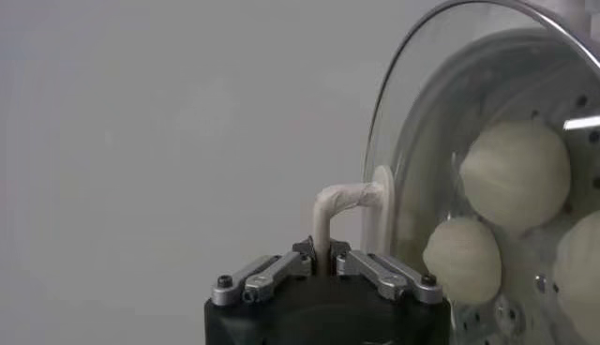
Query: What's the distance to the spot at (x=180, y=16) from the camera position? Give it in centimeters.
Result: 45.7 cm
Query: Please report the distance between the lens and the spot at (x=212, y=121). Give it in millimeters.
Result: 469 mm
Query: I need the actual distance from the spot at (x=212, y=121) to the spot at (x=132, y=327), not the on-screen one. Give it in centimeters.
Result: 34.1 cm
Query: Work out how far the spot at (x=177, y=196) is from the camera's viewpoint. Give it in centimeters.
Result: 47.0 cm
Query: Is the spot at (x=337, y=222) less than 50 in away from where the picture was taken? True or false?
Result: true
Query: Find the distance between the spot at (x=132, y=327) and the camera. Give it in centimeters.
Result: 47.2 cm
